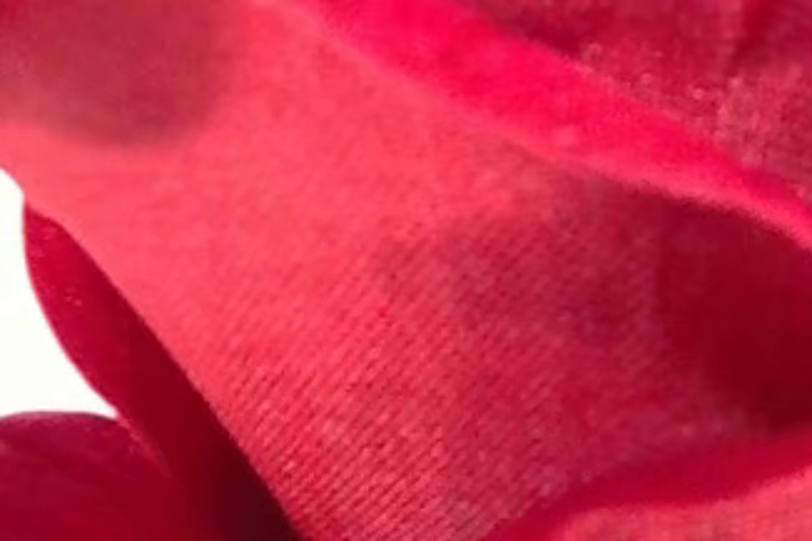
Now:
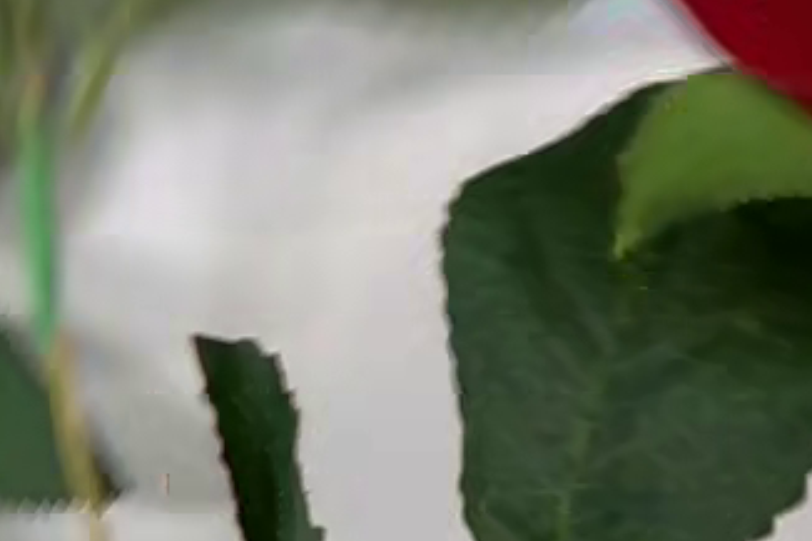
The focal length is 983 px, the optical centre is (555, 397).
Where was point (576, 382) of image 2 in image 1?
out of view
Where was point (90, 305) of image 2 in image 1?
out of view
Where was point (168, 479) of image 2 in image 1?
out of view
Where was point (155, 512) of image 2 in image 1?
out of view
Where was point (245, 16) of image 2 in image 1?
out of view
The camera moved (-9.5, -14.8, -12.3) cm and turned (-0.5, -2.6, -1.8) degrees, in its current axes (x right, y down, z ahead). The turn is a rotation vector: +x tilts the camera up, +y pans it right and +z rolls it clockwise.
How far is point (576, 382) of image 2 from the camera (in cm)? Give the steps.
Same point in image 1: out of view, so can't triangulate
Estimated depth ≈ 8.5 cm
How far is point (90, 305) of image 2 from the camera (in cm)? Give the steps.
Same point in image 1: out of view, so can't triangulate
Estimated depth ≈ 18.9 cm
